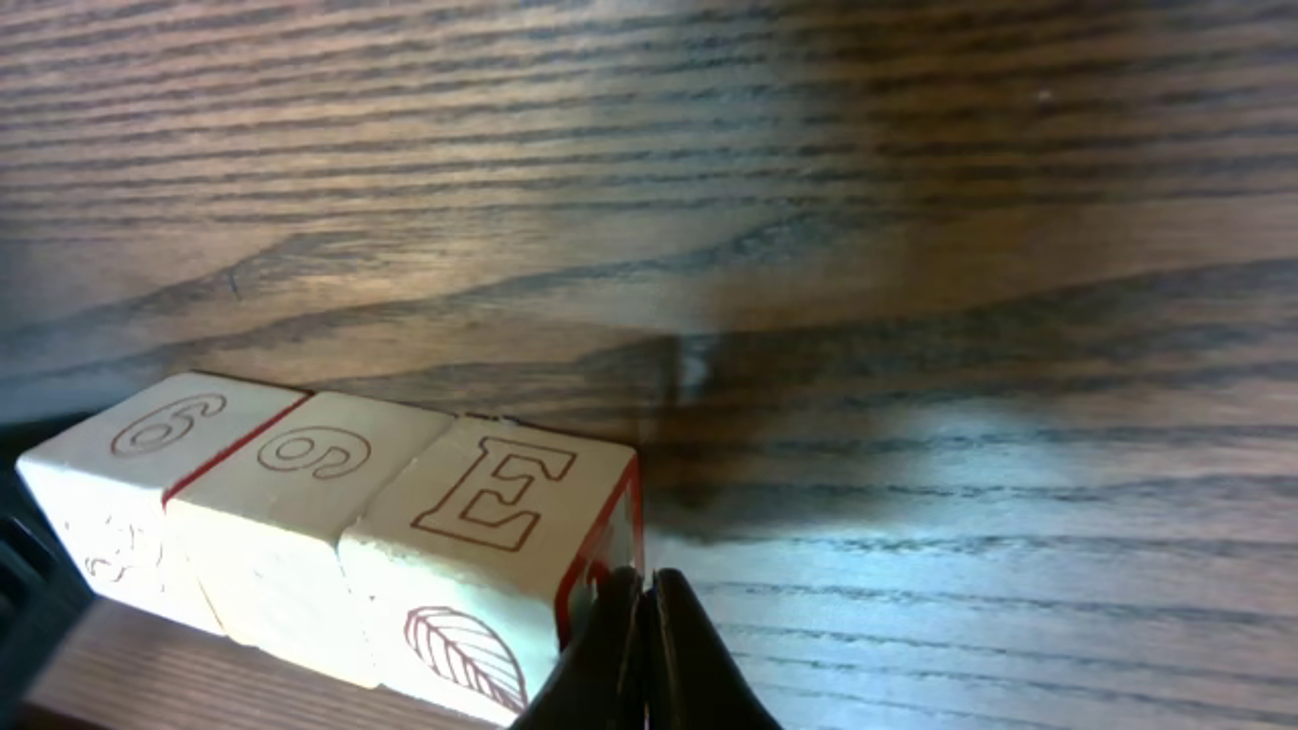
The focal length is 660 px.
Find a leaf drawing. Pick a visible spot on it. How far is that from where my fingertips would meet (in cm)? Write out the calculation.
Where the fingertips would meet: at (641, 603), depth ≈ 9.5 cm
Leaf drawing: at (457, 645), depth ≈ 8.5 cm
Ahead = object depth − fingertip depth = 8.5 − 9.5 = -1.0 cm
Right of the fingertips ≈ -2.4 cm
Down from the fingertips ≈ 0.2 cm
Total distance = √(ahead² + right² + down²) = √((-1.0)² + (-2.4)² + 0.2²) = 2.6 cm
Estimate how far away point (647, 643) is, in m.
0.078
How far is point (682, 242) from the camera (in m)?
0.082
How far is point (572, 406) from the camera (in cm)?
10.0
